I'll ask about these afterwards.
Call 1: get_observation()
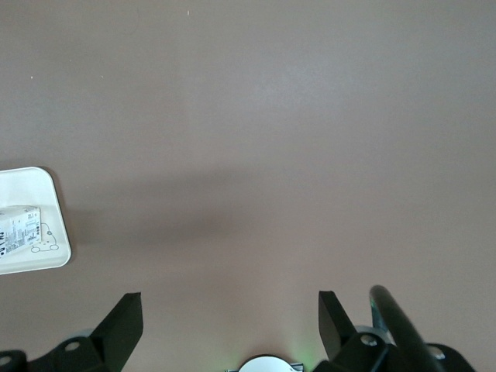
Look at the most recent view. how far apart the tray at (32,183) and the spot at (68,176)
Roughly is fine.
Around 0.08 m.

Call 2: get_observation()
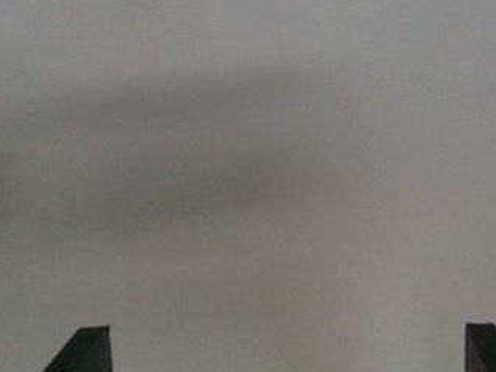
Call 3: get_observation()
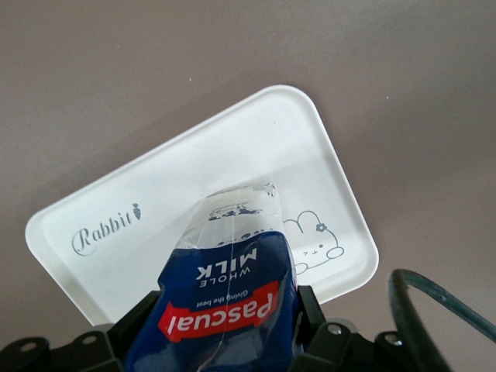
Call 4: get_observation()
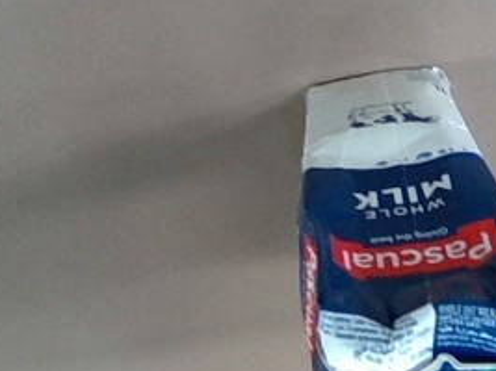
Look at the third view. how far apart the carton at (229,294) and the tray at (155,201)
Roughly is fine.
Around 0.18 m.

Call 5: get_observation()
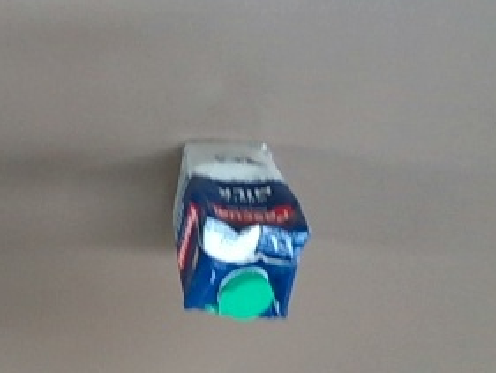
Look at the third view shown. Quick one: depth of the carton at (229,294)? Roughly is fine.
Around 0.13 m.

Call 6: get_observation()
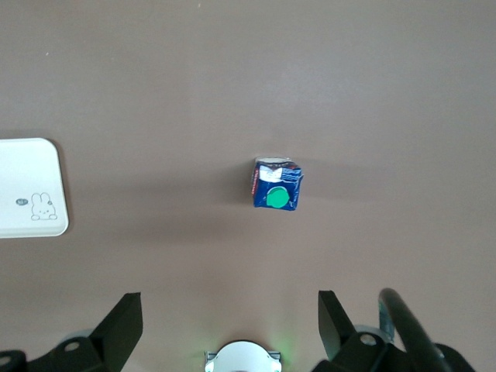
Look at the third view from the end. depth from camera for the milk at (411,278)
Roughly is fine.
Around 0.21 m.

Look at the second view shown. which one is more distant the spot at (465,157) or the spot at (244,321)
The spot at (244,321).

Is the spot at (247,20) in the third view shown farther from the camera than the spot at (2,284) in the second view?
No.

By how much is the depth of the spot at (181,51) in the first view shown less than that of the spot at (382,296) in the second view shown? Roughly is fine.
0.10 m.

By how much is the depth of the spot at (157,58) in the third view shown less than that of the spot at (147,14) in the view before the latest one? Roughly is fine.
0.30 m.

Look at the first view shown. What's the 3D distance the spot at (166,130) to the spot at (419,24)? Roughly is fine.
Around 0.53 m.

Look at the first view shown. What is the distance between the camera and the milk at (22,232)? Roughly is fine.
Around 0.58 m.

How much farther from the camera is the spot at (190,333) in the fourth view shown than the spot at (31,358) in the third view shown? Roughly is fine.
0.36 m.

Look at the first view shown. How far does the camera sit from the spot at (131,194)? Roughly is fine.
Around 0.62 m.

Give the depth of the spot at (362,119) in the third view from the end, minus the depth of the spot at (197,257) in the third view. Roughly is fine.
0.15 m.

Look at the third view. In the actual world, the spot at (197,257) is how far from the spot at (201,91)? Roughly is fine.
Around 0.16 m.

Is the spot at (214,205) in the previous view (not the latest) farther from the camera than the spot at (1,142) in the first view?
No.

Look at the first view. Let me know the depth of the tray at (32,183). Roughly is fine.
Around 0.61 m.

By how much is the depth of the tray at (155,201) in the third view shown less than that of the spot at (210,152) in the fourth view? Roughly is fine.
0.11 m.

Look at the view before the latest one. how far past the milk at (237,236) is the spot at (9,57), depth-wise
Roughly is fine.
Around 0.14 m.

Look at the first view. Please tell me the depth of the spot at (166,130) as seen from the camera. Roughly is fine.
Around 0.60 m.

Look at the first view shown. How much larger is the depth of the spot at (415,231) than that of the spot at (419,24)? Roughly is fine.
Around 0.08 m.

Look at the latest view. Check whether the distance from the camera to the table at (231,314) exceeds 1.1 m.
No.

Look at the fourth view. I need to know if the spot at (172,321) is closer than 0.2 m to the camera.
No.

